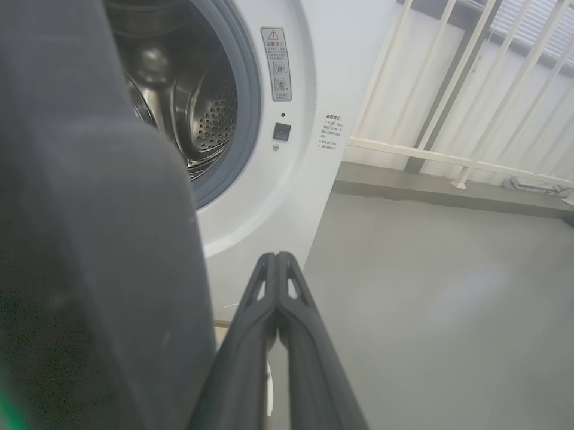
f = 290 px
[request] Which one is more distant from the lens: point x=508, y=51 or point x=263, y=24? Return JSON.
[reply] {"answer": "point x=508, y=51"}
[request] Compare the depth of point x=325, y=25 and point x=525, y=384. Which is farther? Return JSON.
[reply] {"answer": "point x=525, y=384"}
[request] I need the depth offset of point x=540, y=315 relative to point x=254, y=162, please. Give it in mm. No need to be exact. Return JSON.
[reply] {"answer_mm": 502}
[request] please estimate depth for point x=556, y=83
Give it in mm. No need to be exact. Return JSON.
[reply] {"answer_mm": 1308}
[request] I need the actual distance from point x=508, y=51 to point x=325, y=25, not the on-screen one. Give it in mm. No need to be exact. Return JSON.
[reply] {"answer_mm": 1311}
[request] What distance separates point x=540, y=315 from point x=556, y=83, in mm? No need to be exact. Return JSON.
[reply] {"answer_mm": 1105}
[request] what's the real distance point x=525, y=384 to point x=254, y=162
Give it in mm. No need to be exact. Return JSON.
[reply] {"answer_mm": 801}
